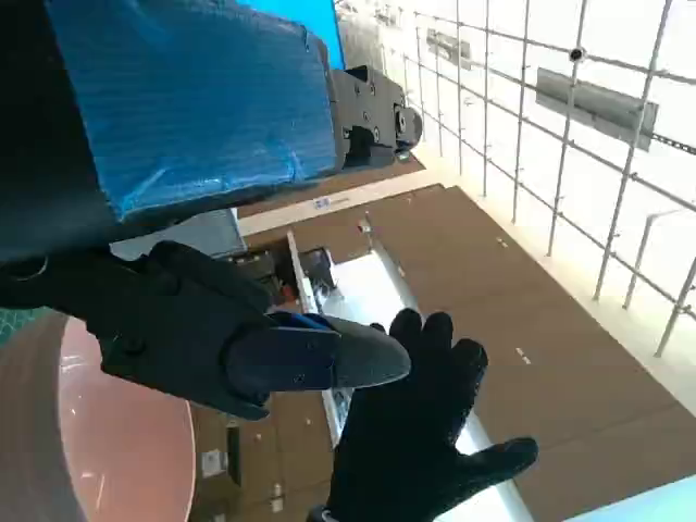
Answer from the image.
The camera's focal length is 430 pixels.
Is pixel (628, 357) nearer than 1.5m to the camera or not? No.
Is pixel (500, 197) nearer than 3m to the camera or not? No.
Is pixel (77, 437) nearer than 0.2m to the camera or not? No.
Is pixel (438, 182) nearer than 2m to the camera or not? No.
